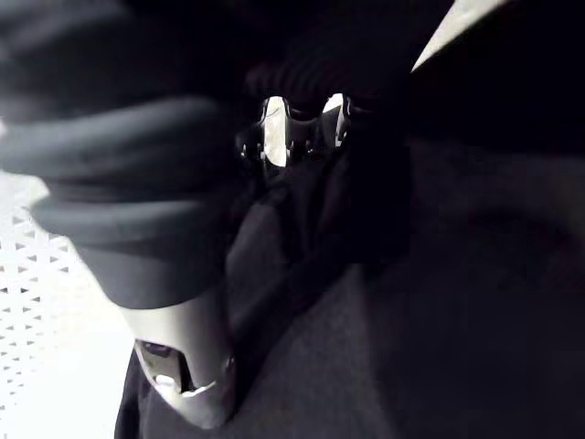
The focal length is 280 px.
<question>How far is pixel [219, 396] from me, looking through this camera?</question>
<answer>Pixel [219, 396] sits about 7.9 cm away.</answer>
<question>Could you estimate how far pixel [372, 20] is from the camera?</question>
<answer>Pixel [372, 20] sits about 6.1 cm away.</answer>
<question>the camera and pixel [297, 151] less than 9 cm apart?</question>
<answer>no</answer>
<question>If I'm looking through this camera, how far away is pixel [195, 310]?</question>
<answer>Pixel [195, 310] sits about 6.5 cm away.</answer>
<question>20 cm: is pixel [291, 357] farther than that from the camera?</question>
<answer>no</answer>
